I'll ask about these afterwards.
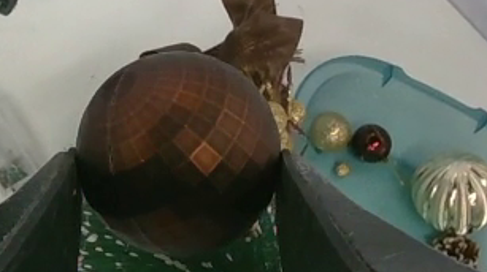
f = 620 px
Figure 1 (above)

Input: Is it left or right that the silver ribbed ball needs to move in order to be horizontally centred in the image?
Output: left
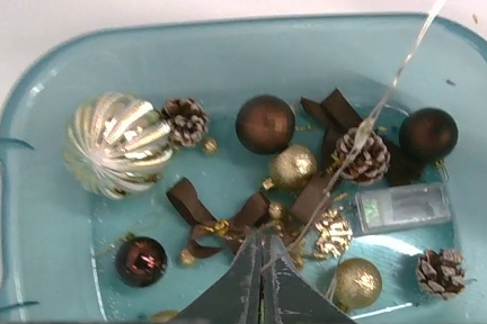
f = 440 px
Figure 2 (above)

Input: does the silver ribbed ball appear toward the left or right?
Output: left
